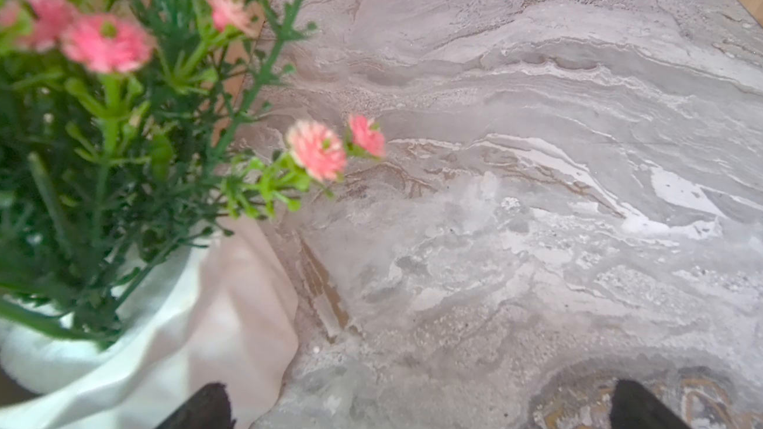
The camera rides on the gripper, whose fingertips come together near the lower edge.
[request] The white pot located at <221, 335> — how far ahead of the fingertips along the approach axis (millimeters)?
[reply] 19 mm
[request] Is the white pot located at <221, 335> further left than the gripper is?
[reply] yes
